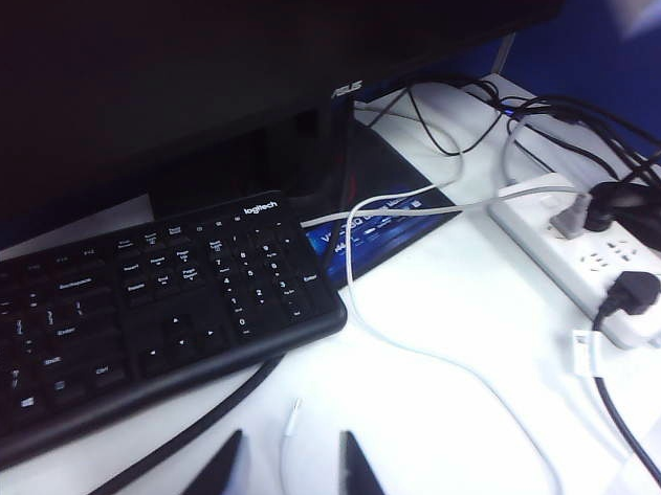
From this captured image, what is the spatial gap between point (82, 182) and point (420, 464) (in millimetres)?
272

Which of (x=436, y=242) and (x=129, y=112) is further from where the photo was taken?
(x=436, y=242)

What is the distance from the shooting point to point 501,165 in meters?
0.544

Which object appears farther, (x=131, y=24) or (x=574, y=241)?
(x=574, y=241)

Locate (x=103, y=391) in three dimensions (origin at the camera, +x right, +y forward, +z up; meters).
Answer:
(-0.146, 0.311, -0.093)

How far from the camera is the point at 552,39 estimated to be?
73.7 centimetres

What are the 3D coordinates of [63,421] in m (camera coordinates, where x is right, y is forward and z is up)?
(-0.165, 0.298, -0.107)

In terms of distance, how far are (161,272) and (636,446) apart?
1.197 ft

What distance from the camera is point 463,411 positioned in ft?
1.117

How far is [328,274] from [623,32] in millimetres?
580

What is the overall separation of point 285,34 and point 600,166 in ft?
1.514

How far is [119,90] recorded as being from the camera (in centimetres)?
24.5

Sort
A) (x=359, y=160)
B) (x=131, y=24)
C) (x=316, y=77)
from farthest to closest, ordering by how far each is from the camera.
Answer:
(x=359, y=160) → (x=316, y=77) → (x=131, y=24)

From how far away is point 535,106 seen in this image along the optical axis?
2.282ft

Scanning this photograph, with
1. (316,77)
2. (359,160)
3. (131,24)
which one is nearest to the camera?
(131,24)

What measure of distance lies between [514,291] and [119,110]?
1.105 feet

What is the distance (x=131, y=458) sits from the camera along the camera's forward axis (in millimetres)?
307

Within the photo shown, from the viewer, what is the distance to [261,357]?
1.123ft

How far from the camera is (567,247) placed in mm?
431

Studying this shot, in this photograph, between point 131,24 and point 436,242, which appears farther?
point 436,242

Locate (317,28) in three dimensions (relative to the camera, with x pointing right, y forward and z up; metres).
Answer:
(-0.008, 0.303, 0.139)

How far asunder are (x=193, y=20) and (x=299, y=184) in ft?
0.707

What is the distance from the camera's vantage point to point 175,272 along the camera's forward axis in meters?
0.371
